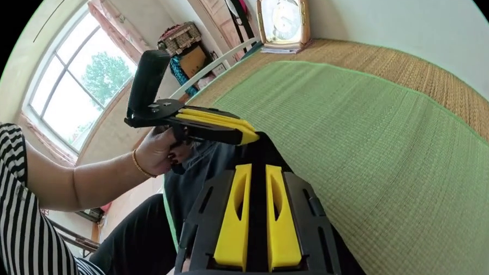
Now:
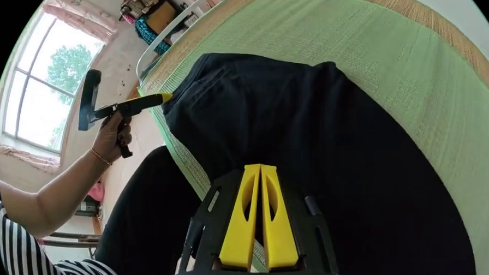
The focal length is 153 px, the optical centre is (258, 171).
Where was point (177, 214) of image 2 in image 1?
[157, 250]
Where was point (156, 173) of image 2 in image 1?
[149, 215]
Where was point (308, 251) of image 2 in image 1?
on the gripper
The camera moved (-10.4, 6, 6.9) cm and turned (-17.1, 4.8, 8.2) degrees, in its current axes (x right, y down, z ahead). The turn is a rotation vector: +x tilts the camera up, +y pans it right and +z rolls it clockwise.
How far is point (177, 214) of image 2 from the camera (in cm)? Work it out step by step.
In image 1: (157, 250)
Lens distortion: too large to triangulate
Depth ≈ 30.5 cm
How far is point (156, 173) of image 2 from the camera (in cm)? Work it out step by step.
In image 1: (149, 215)
Lens distortion: too large to triangulate
Depth ≈ 30.2 cm
